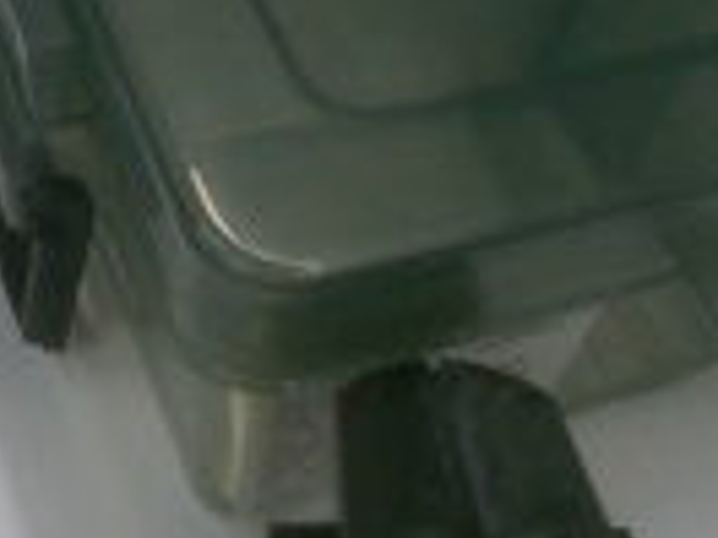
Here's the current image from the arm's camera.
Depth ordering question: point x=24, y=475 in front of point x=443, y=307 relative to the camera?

No

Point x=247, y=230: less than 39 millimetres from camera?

No

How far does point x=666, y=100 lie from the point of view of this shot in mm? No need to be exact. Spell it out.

One hundred five millimetres

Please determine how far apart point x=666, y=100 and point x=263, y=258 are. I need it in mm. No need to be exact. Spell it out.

Forty-one millimetres

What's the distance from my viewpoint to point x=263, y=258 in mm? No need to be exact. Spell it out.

Eighty-six millimetres

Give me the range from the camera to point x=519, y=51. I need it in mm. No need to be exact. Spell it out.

One hundred five millimetres

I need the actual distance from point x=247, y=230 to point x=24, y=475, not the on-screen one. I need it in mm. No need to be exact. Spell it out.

Forty-nine millimetres

